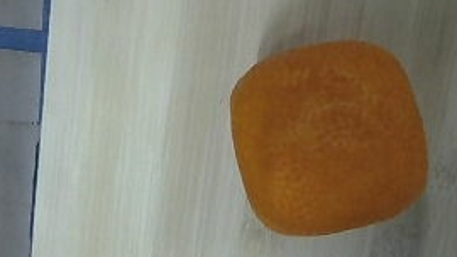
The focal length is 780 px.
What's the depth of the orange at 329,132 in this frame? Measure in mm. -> about 265 mm
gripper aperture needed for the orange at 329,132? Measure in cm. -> about 6.5 cm
